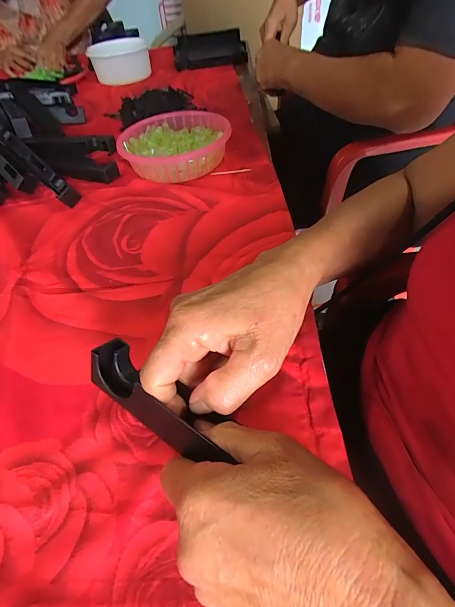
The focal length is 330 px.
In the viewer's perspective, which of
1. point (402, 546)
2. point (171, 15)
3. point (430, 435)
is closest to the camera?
point (402, 546)

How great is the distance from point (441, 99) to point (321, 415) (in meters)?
0.437

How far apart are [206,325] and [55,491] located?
0.516 ft

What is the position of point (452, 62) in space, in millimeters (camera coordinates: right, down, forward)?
(269, -288, 398)

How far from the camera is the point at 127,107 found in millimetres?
684

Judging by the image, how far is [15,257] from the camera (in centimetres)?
40.1

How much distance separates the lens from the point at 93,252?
1.308 feet

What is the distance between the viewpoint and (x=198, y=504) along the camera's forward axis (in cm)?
14.9

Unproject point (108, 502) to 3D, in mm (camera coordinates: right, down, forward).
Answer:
(-78, 130, 219)

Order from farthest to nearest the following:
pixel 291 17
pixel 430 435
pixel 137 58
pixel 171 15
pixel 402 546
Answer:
1. pixel 171 15
2. pixel 137 58
3. pixel 291 17
4. pixel 430 435
5. pixel 402 546

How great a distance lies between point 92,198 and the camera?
19.17 inches

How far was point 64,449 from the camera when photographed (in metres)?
0.246

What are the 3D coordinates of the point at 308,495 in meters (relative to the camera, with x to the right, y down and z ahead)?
(0.034, 0.082, 0.142)

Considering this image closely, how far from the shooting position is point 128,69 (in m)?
0.867

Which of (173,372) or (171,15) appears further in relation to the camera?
(171,15)

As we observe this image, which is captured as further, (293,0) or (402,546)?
(293,0)

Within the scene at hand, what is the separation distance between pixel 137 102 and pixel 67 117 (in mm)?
145

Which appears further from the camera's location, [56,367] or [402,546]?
[56,367]

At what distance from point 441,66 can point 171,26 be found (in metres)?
2.140

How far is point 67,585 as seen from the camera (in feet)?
0.628

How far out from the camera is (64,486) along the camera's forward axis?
0.744 ft

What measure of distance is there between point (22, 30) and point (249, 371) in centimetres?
132.8

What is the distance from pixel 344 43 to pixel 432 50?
0.642 feet
